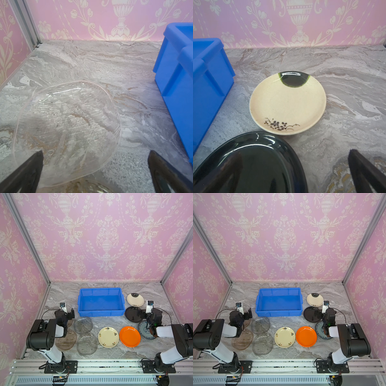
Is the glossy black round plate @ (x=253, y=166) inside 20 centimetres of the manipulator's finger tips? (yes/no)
yes
